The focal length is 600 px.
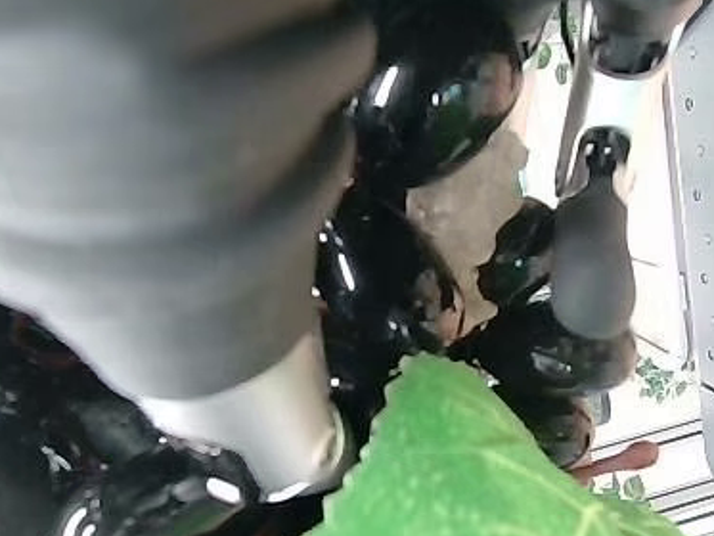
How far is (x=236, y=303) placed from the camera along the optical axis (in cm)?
4.9

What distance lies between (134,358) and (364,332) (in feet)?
0.142

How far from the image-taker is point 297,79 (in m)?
0.041

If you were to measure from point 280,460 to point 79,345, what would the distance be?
0.026 metres

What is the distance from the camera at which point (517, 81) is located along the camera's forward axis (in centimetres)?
10.2

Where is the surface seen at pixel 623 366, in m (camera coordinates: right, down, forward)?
(0.042, 0.016, 0.092)

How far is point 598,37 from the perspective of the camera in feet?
0.278

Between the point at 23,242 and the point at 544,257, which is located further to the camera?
the point at 544,257

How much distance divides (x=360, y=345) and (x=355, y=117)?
3.9cm

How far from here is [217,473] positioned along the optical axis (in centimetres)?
7.0

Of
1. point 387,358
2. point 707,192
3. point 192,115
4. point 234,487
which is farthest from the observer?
point 707,192

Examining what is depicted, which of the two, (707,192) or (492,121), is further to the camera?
(707,192)

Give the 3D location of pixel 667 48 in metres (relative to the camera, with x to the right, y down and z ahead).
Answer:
(0.044, -0.031, 0.086)

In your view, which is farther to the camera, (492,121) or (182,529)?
(492,121)

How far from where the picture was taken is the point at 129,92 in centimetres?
3.6

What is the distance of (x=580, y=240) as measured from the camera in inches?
3.58

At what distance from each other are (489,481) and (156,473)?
0.044 m

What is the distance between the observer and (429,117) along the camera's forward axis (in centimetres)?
11.0

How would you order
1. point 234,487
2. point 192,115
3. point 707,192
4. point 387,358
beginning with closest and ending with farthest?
1. point 192,115
2. point 234,487
3. point 387,358
4. point 707,192

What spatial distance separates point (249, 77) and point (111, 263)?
0.052 ft

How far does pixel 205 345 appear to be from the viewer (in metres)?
0.051

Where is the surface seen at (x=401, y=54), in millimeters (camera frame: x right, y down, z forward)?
(7, -30, 90)
